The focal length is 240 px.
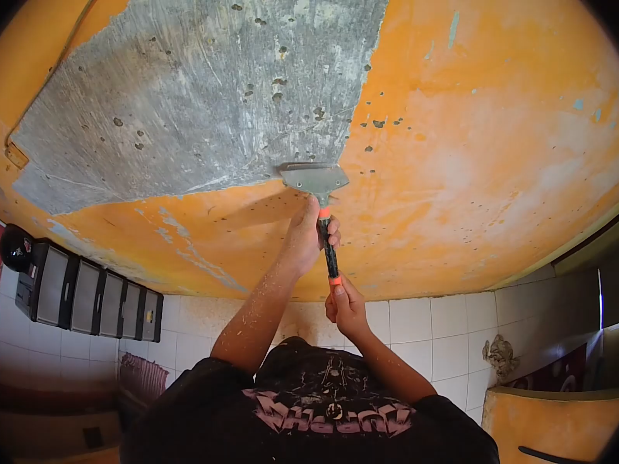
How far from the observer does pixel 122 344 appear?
143.9cm

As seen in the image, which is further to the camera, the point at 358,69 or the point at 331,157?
the point at 331,157

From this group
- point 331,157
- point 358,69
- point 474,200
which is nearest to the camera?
point 358,69

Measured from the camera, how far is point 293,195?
0.450 metres

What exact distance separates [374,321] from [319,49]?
58.55 inches

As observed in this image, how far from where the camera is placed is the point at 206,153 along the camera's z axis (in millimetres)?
332

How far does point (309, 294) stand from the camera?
4.702 ft

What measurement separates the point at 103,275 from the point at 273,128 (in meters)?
1.409

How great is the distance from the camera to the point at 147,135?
0.278 m

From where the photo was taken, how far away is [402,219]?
0.530 metres

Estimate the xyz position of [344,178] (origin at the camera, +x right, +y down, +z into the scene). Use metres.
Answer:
(0.055, -0.085, 0.369)

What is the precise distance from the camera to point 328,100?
0.833 feet

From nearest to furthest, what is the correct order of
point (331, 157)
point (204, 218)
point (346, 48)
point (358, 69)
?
1. point (346, 48)
2. point (358, 69)
3. point (331, 157)
4. point (204, 218)

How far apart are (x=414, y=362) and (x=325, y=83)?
156.5cm

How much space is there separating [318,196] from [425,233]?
386 mm

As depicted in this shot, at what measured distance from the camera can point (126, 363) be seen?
1.333 meters

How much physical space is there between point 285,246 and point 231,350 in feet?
0.663

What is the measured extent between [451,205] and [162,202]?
0.639m

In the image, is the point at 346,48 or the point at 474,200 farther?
the point at 474,200

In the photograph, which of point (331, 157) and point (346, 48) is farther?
point (331, 157)

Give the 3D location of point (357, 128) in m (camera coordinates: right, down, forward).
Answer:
(0.064, -0.139, 0.292)

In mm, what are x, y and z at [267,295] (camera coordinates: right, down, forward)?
(-68, 104, 374)

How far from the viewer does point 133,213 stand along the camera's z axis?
485mm
